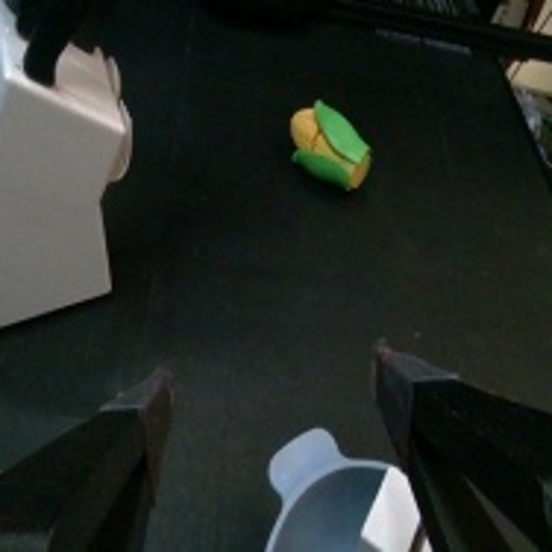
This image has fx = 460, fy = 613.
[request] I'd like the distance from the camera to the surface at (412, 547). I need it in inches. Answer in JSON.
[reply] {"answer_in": 8.4}
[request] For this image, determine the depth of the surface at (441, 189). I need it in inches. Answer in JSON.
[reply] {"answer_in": 19.4}
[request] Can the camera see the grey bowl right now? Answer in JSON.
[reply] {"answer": true}
